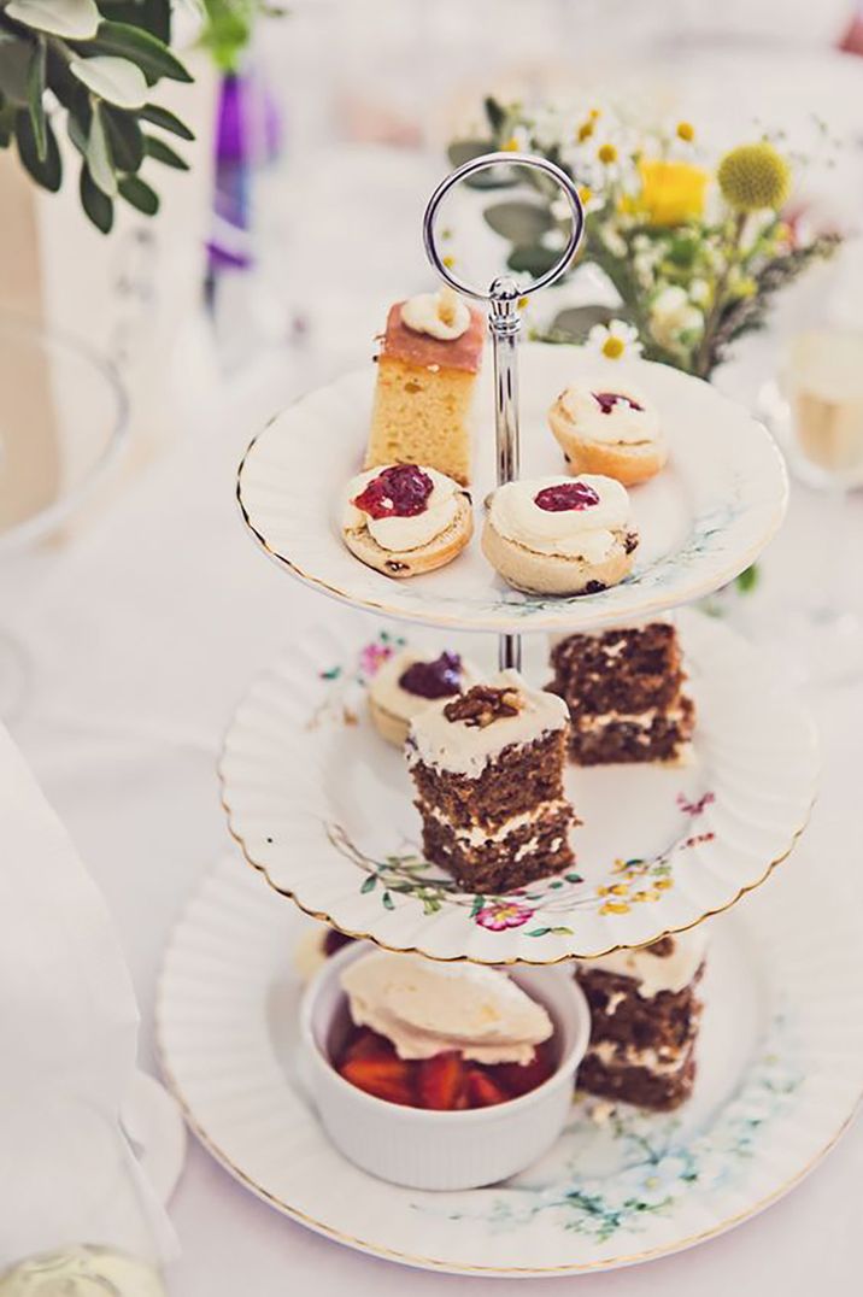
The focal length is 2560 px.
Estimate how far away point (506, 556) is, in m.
0.773
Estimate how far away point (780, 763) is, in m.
0.871
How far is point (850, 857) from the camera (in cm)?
100.2
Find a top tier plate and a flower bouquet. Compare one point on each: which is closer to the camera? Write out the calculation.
Top tier plate: at (468, 592), depth ≈ 78.2 cm
Flower bouquet: at (653, 232), depth ≈ 99.4 cm
Compare the depths: 78.2 < 99.4
Closer: top tier plate
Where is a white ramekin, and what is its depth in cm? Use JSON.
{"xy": [442, 1132], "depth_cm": 86.1}
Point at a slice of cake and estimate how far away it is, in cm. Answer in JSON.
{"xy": [493, 785], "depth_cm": 83.1}
